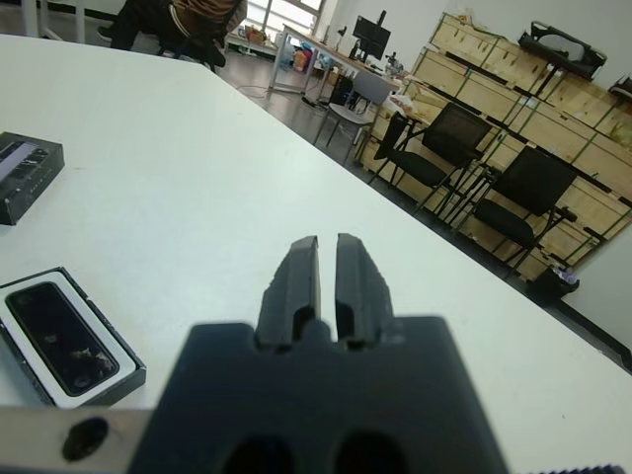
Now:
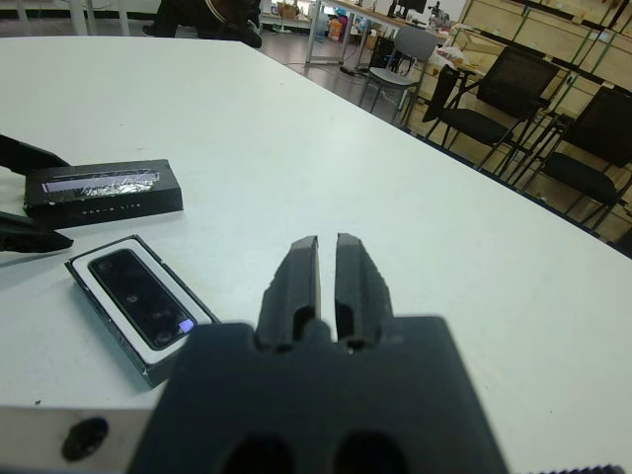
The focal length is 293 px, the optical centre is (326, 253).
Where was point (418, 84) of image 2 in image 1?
[372, 124]
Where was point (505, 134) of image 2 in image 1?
[444, 179]
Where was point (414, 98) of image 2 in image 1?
[367, 136]
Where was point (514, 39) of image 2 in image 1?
[457, 95]
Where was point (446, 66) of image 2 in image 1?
[397, 113]
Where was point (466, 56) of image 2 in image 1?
[415, 106]
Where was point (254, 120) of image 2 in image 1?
[206, 148]
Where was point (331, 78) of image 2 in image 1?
[292, 106]
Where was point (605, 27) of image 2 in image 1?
[533, 94]
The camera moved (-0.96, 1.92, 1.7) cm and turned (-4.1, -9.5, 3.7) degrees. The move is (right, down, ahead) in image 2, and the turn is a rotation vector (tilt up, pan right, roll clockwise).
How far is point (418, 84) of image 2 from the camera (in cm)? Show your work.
Match in image 1: (372, 124)
Lens distortion: small
With the camera's turn undone = (372, 124) rotated by (4.1, 9.5, -3.7) degrees = (416, 88)
Disparity in y = 88 − 84 = 4 px, too small to triangulate
Depth ≈ 218.8 cm
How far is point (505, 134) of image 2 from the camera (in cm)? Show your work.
Match in image 1: (444, 179)
Lens distortion: small
With the camera's turn undone = (444, 179) rotated by (4.1, 9.5, -3.7) degrees = (502, 139)
Disparity in y = 139 − 134 = 5 px, too small to triangulate
Depth ≈ 176.8 cm
